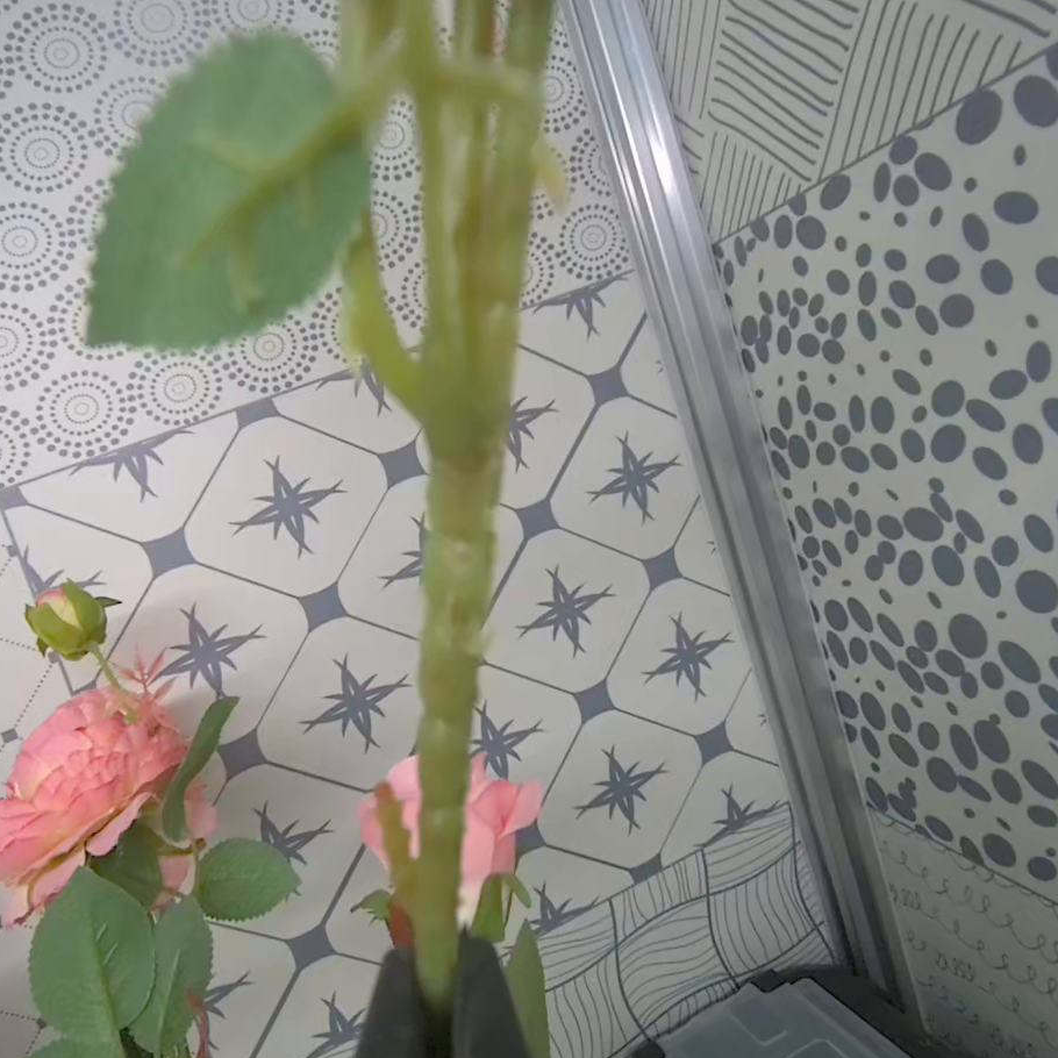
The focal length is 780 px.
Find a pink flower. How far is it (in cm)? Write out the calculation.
Location: (98, 758)
Opposite edges: (22, 751), (115, 844)
Size in the image = √((115 - 22)² + (844 - 751)²) = 132 px
Physical size ≈ 4.6 cm
Distance = focal length · physical size / size in the image = 780 · 4.6 / 132 = 27.2 cm
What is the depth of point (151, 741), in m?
0.278
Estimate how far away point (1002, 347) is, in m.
0.305
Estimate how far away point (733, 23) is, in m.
0.380
